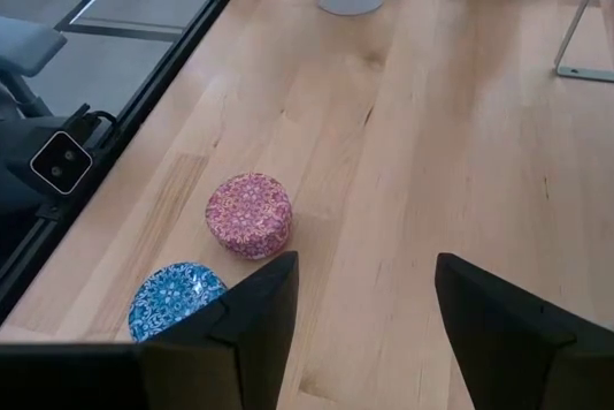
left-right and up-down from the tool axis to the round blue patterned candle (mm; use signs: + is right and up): -111, -81
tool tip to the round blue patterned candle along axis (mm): 114
